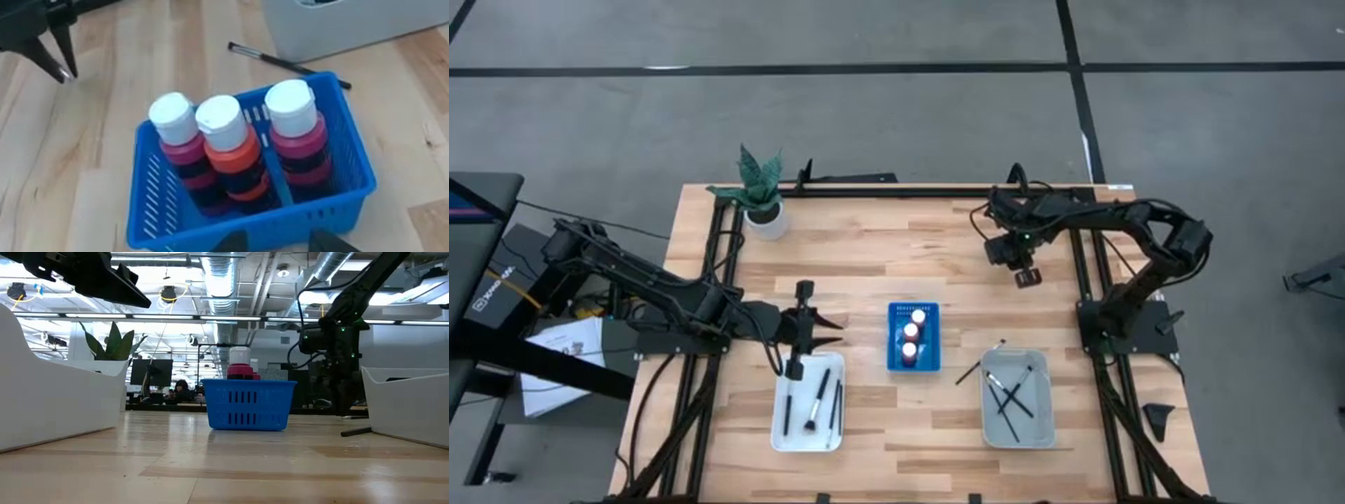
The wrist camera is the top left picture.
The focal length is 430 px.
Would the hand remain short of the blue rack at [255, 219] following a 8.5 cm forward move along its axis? Yep
